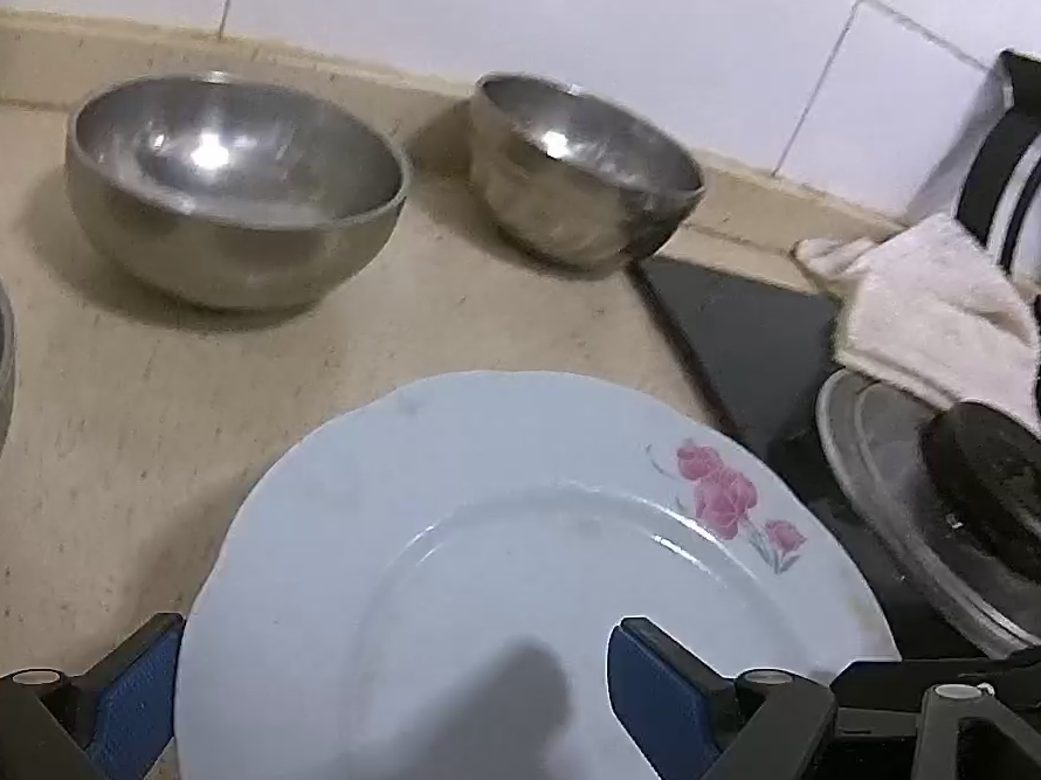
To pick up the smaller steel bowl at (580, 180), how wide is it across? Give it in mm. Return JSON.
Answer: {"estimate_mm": 98}
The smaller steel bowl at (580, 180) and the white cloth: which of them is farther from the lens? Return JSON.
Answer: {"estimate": "white cloth"}
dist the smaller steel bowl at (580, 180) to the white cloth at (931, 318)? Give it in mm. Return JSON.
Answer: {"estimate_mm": 244}
